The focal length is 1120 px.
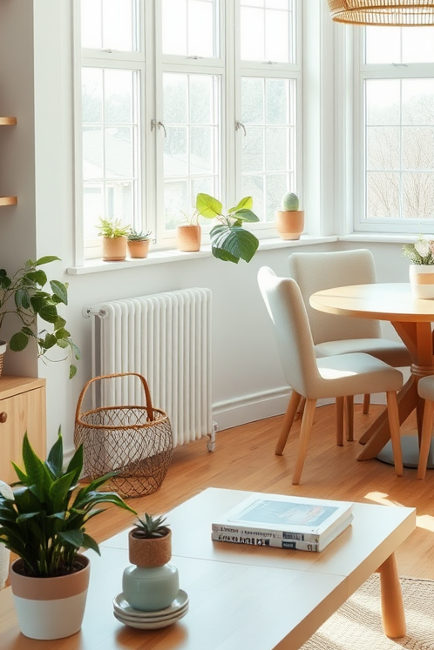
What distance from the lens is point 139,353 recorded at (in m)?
4.87

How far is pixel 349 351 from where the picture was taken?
5144 millimetres

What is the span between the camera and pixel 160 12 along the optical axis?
5140 millimetres

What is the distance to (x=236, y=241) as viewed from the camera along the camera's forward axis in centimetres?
514

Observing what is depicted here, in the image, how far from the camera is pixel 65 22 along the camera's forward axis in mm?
4597

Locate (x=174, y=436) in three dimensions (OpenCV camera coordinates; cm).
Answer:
(-19, 49, 512)

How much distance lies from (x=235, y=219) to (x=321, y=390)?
3.57ft

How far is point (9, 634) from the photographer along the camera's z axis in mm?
2363

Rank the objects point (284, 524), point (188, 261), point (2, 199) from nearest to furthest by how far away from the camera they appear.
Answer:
point (284, 524) → point (2, 199) → point (188, 261)

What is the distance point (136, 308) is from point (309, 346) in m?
0.80

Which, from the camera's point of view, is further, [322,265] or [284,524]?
[322,265]

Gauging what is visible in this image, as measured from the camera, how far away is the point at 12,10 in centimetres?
426

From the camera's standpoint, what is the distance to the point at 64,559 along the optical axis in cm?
232

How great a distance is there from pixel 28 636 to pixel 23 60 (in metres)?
2.54

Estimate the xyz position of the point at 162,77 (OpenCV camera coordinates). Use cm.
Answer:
(-26, -116, 520)

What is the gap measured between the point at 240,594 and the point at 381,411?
3493 mm

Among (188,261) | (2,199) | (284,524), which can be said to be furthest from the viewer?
(188,261)

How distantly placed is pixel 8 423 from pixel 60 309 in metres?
0.70

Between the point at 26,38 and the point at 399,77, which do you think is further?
the point at 399,77

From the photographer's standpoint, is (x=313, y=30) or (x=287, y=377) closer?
(x=287, y=377)

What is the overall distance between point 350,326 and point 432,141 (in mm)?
1225

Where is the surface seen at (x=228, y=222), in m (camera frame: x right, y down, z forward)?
(0.06, -0.49, 5.30)

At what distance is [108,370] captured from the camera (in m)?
4.72
